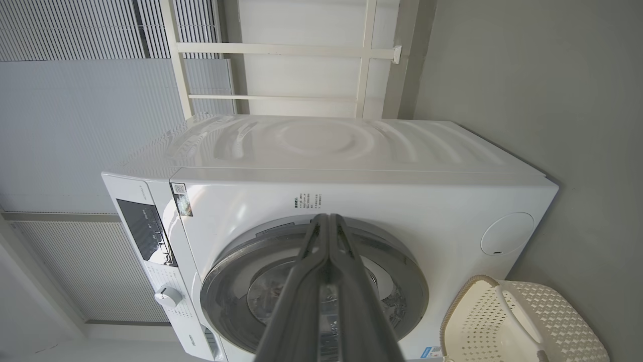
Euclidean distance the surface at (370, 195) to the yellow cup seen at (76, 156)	no yellow cup visible
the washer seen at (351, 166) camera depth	43.4 cm
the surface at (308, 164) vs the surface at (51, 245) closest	the surface at (308, 164)
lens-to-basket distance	33.0 cm
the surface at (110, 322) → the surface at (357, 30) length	274.2 cm
